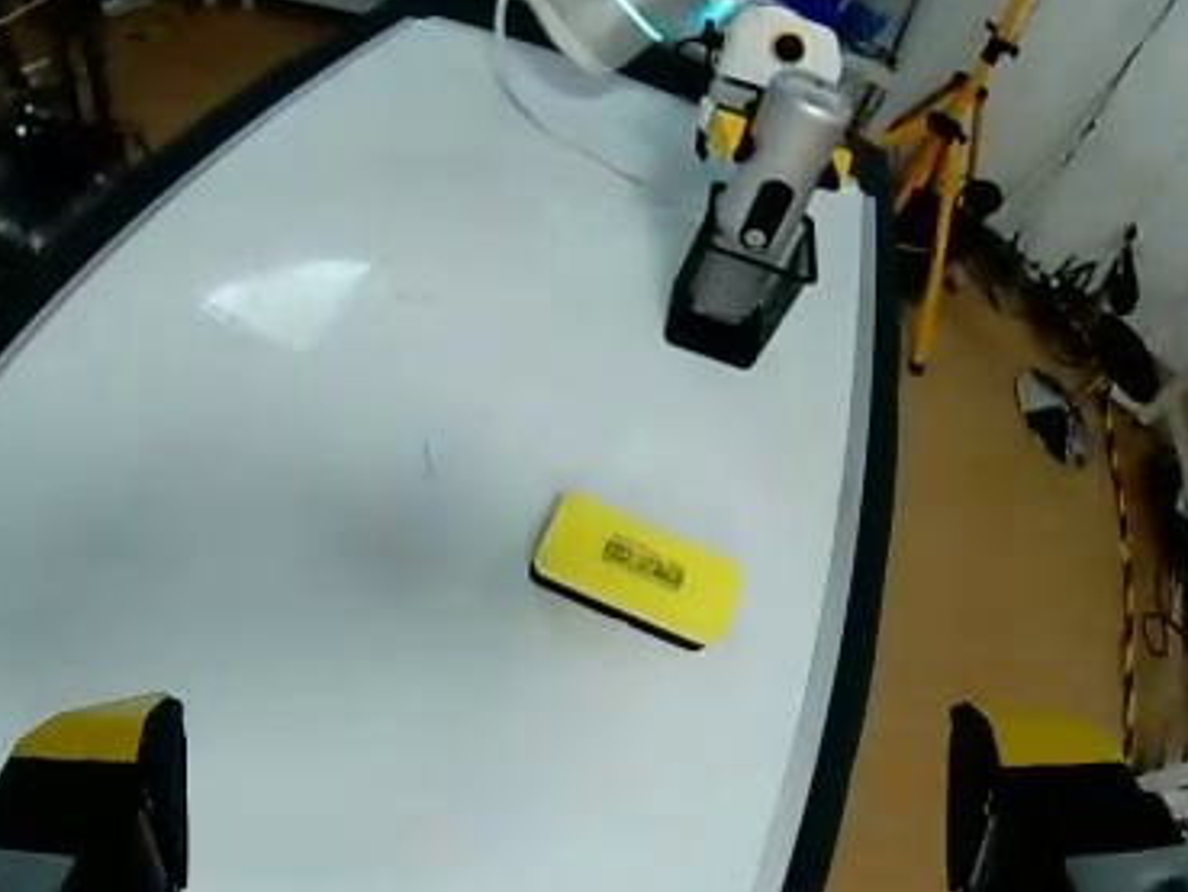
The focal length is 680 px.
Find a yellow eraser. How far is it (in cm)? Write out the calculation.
Pixel: (619, 565)
Endpoints: (547, 534), (733, 614)
Size in the image = √((733 - 547)² + (614 - 534)²) = 202 px
True size ≈ 10.9 cm
Distance = focal length · true size / size in the image = 680 · 10.9 / 202 = 36.7 cm
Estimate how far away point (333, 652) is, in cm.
31.7
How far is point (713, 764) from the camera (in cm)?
32.2
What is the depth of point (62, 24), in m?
1.171
